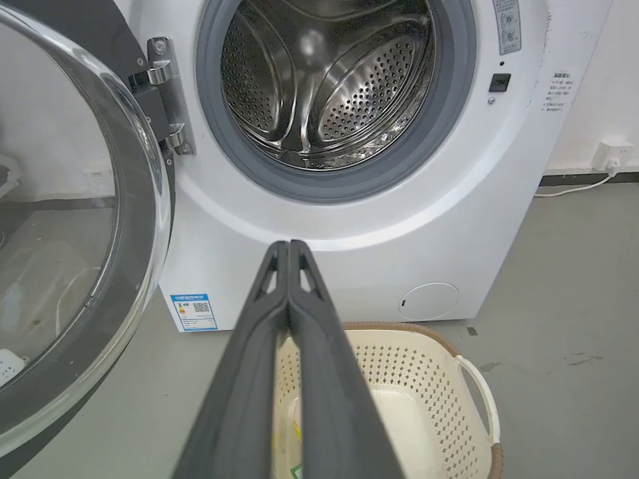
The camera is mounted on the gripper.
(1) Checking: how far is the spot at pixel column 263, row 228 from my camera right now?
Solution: 20.3 in.
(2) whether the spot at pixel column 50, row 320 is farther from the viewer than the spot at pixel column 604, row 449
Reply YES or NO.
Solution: NO.
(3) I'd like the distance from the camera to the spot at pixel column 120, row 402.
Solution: 22.3 in.
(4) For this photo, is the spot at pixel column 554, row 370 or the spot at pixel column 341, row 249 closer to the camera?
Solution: The spot at pixel column 341, row 249.
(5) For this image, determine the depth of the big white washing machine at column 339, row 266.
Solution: 21.9 in.
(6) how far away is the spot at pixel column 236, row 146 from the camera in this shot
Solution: 17.0 in.
